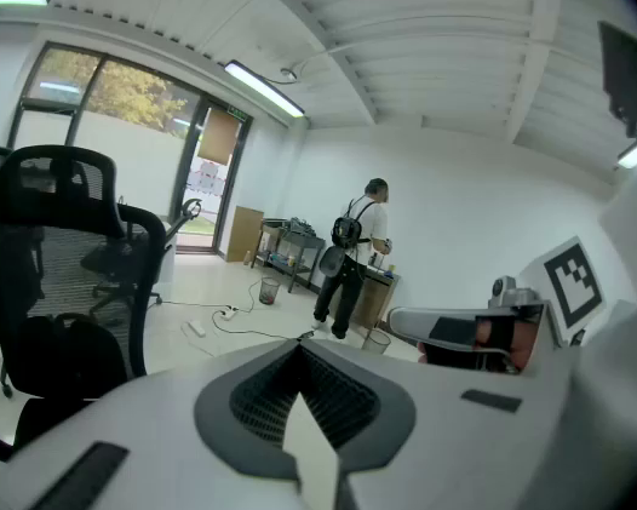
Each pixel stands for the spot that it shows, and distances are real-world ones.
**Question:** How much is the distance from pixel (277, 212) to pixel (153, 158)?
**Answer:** 7.3 feet.

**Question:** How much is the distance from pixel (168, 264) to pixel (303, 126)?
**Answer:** 10.4 feet.

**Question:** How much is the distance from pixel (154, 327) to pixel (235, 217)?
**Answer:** 7.1 feet.

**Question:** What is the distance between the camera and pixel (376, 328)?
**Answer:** 7.7 feet.

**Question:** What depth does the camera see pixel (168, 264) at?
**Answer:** 5.5 feet.

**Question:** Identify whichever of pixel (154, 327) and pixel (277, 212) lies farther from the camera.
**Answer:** Pixel (277, 212).

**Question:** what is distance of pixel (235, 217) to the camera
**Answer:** 9.3 feet.

